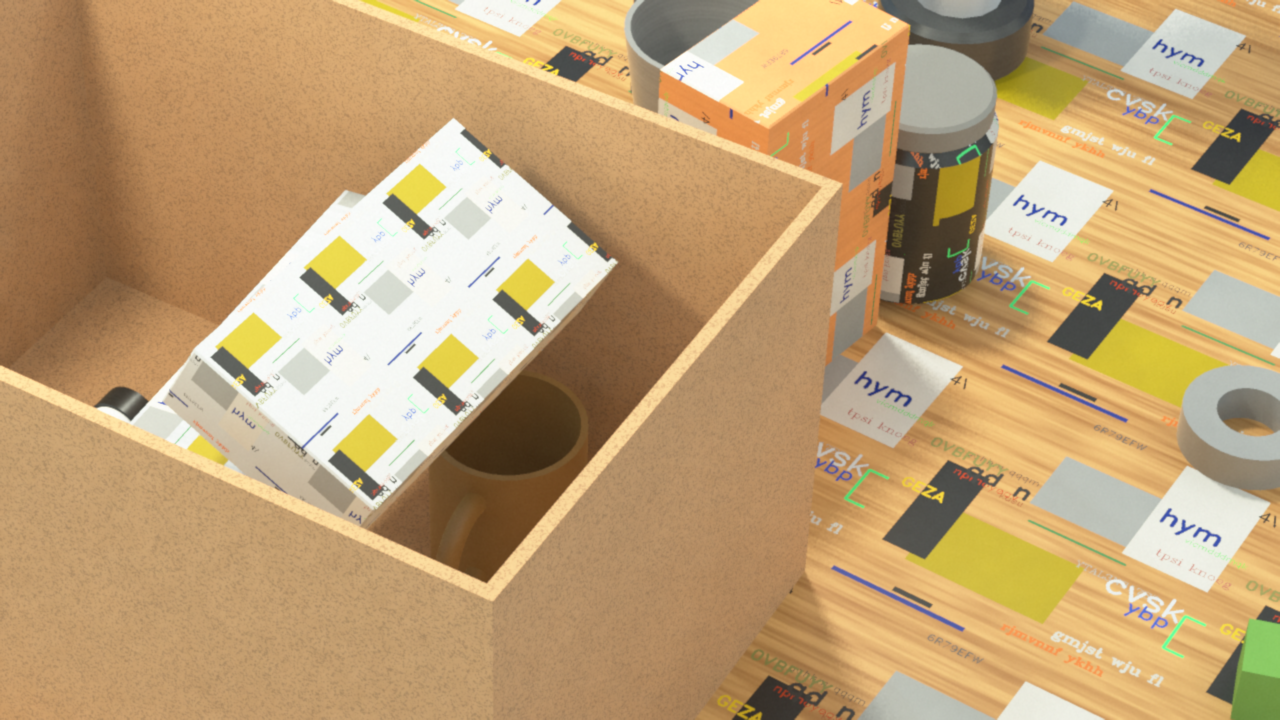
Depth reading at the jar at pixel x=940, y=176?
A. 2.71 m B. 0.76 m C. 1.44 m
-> C
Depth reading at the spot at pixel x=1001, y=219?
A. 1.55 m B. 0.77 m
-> A
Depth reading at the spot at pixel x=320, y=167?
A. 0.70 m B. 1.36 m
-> B
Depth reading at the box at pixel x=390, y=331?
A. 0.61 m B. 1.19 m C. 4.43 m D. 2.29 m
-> B
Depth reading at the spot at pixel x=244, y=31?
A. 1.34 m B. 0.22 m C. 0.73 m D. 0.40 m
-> A
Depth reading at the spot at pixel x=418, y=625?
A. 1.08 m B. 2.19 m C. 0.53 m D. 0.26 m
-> A
